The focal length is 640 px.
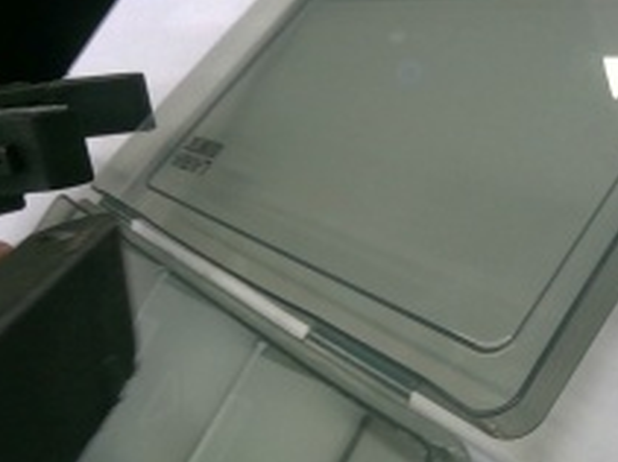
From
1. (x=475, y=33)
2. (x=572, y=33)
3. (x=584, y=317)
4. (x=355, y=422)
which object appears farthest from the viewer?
(x=475, y=33)

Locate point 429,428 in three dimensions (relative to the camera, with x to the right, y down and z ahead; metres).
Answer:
(0.019, 0.032, 0.101)

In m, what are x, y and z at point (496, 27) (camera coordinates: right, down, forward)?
(0.059, -0.063, 0.196)

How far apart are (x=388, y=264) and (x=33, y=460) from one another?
11.9 cm

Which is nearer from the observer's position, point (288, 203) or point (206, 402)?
point (206, 402)

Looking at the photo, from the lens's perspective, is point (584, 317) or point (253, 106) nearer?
point (584, 317)

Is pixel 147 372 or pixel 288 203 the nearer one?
pixel 147 372

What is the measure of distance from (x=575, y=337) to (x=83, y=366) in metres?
0.099

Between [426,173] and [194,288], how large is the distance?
0.074 meters

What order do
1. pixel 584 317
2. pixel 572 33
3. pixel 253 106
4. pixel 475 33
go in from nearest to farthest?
pixel 584 317 < pixel 572 33 < pixel 475 33 < pixel 253 106

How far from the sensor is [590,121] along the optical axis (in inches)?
6.17

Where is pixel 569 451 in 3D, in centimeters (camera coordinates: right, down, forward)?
(5.3, 4.5, 12.3)

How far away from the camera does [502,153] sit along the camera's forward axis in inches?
6.70

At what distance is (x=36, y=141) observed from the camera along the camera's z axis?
192 millimetres

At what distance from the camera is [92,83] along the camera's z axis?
268mm

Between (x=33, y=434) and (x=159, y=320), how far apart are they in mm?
103

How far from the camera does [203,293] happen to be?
0.154 m

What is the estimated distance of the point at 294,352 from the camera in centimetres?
12.3

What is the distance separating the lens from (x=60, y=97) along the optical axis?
26.6cm

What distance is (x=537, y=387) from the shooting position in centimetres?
12.9

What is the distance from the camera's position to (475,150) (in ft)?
0.581

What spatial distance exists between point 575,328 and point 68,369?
0.101 metres

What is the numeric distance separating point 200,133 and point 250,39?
50mm
